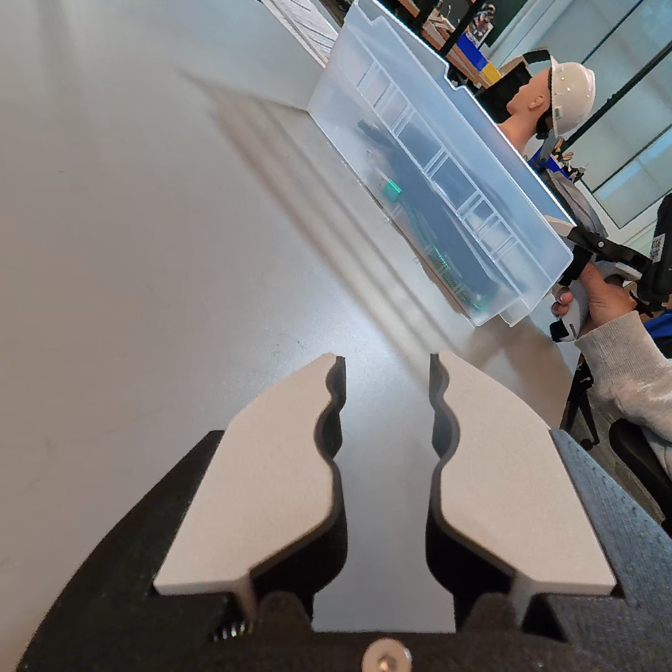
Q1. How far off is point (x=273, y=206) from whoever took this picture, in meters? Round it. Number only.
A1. 0.29

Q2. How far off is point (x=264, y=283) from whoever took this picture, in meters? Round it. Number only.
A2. 0.23

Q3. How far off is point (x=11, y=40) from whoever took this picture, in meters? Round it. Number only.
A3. 0.24

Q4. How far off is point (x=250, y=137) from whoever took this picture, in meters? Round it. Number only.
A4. 0.33

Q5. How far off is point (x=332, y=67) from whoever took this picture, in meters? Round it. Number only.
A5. 0.40

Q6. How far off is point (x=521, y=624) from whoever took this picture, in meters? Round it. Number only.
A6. 0.06

